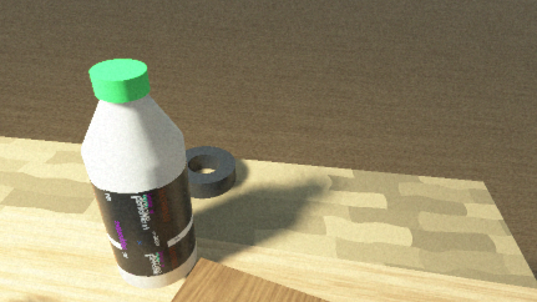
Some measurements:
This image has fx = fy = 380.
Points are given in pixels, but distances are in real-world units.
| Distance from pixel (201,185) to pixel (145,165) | 5.5 in |
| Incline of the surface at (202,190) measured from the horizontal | 89° |
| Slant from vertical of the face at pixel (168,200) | 0° |
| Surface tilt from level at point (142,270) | 90° |
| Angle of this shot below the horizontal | 35° |
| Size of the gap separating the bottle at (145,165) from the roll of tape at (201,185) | 1.7 in |
